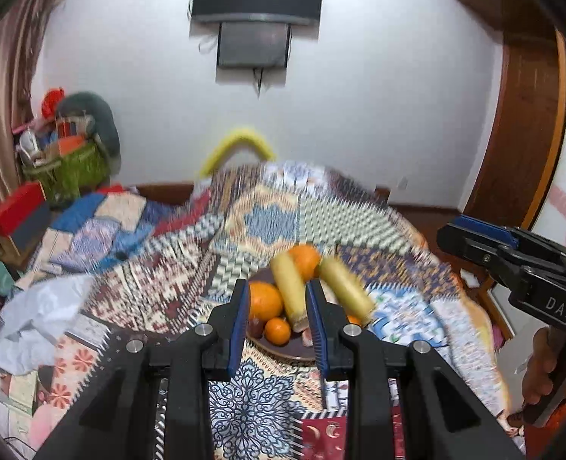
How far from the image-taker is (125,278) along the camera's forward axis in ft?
1.01

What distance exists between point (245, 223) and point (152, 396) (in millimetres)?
454

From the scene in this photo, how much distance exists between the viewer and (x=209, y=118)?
4.115 feet

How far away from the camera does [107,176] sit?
51.42 inches

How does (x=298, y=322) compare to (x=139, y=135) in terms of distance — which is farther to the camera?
(x=139, y=135)

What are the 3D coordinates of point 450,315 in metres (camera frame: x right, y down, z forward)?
(0.300, 0.155, 0.319)

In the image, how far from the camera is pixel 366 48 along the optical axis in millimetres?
1057

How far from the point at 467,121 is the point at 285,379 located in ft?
7.27

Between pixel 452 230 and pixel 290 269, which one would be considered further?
pixel 290 269

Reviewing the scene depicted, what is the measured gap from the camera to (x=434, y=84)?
1186 millimetres

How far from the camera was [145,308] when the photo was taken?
0.941 ft

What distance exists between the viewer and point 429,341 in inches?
10.52

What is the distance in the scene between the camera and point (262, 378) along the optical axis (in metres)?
0.23

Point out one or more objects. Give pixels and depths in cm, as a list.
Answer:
- patchwork bedspread [256, 217]: 52.4 cm
- small dark fruit [255, 326]: 26.2 cm

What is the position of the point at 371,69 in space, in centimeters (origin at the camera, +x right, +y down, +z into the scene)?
(56.3, -101.0, 114.4)

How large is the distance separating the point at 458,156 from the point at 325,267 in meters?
2.06

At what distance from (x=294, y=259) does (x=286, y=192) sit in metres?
0.29

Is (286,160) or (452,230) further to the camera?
(286,160)
